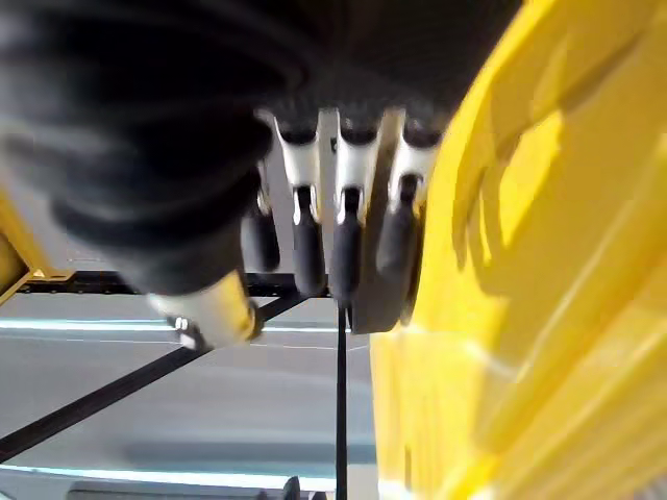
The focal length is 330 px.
- pixel (455, 404) depth beyond pixel (554, 299): 3 inches
- pixel (500, 385) camera distance: 6 inches
- pixel (148, 208) camera depth: 3 inches
